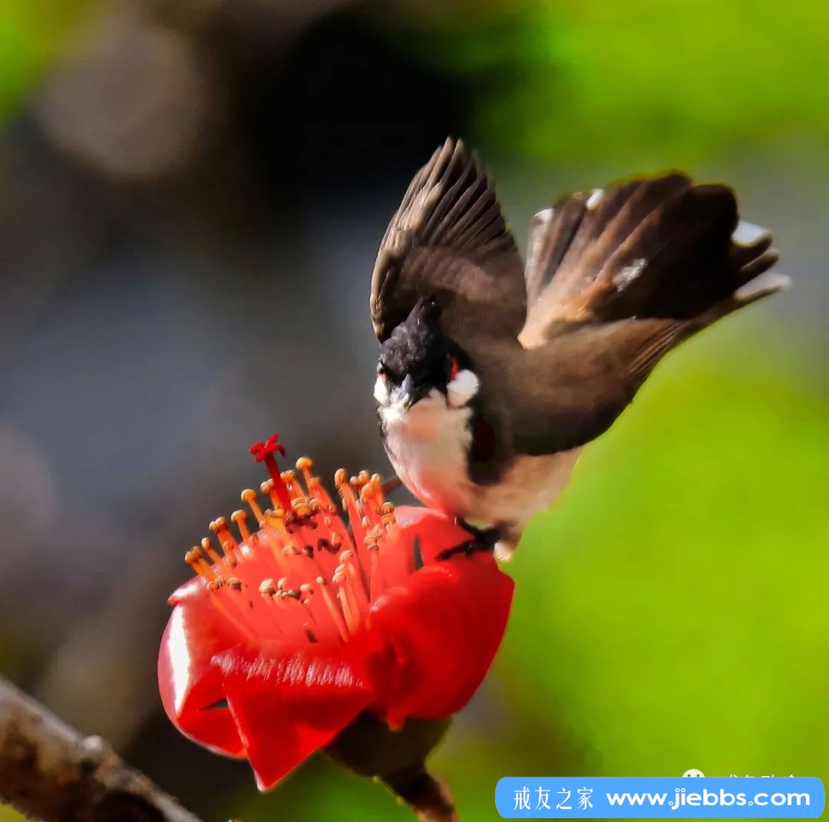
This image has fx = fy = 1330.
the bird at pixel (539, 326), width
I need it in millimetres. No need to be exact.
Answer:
137mm
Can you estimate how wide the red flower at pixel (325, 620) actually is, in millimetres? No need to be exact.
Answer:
100mm
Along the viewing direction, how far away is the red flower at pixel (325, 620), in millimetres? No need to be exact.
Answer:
383mm
